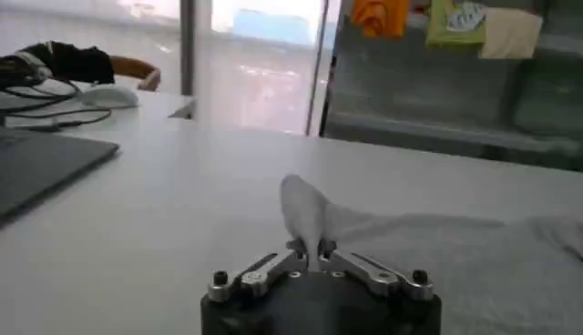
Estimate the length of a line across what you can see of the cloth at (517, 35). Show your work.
Physical span: about 18.6 cm
Edges: (485, 32), (538, 38)
Apparent span = sqrt((538 - 485)^2 + (38 - 32)^2) = 53 px
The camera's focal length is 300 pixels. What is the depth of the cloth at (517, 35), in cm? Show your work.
Distance = focal length * physical span / apparent span = 300 * 18.6 / 53 = 105.3 cm
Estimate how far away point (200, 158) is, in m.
0.422
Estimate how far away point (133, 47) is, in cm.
162.2
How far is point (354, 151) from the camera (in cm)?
53.3
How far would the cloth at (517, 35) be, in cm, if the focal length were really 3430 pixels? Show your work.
Distance = focal length * physical span / apparent span = 3430 * 18.6 / 53 = 1203.7 cm
